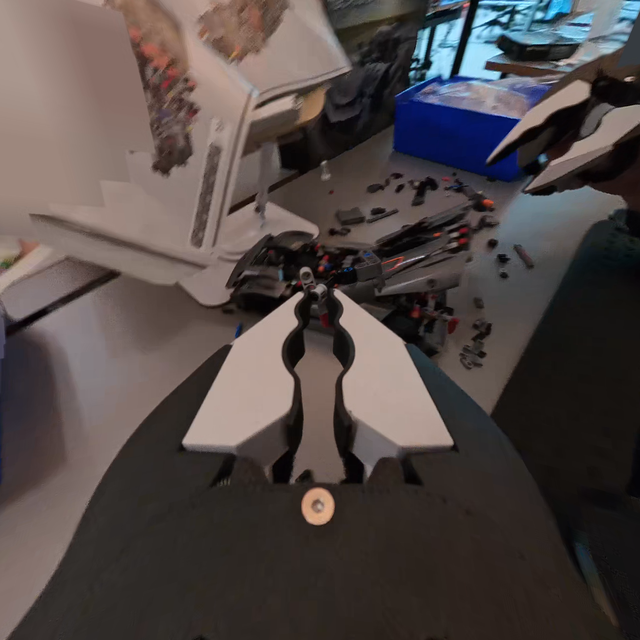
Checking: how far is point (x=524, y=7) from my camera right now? 156.9 in
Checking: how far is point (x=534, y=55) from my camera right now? 49.1 in
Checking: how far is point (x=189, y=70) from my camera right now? 8.6 in
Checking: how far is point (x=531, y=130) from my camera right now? 10.1 in
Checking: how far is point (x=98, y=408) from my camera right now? 11.3 in
